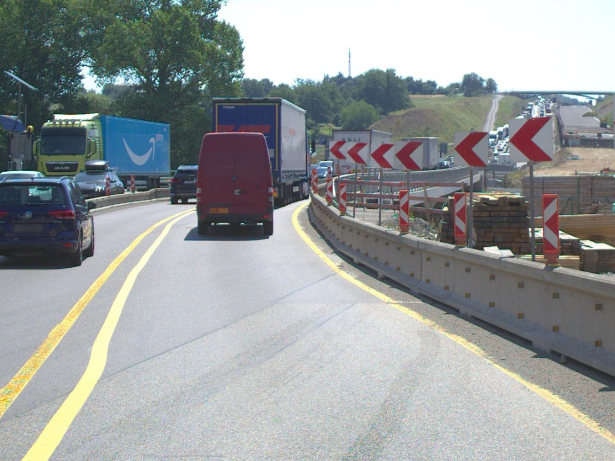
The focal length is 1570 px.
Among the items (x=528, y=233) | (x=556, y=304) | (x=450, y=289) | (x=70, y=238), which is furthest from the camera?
(x=528, y=233)

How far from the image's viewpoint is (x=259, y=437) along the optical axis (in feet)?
32.4

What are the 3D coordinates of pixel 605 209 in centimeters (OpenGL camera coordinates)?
(808, 56, -4236)

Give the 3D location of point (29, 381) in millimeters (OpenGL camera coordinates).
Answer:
(-2269, -1228, -12835)

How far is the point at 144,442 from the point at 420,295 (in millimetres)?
12943

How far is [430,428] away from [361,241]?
23.5 meters

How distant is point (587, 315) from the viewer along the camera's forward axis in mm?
13960

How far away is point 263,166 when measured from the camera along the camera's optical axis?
39046 mm

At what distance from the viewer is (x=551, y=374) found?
13.0m

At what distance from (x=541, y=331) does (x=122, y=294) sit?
875cm

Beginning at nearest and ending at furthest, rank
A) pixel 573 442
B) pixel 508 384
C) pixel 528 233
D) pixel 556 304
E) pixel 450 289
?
pixel 573 442 < pixel 508 384 < pixel 556 304 < pixel 450 289 < pixel 528 233

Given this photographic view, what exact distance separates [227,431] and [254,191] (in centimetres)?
2892

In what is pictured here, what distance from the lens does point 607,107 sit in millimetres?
13080

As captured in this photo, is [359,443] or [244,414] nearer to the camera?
[359,443]

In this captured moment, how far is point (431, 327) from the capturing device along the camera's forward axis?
17552mm

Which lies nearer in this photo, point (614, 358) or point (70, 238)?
point (614, 358)

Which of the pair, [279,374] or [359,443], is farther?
[279,374]

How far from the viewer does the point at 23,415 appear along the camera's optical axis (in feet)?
36.0

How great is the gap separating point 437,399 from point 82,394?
8.86ft

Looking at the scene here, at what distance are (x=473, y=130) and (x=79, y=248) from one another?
8751 mm

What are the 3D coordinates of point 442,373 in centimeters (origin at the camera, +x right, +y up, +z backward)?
(115, -120, -1330)

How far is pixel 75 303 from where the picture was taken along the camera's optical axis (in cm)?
2105

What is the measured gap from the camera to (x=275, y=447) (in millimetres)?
9515
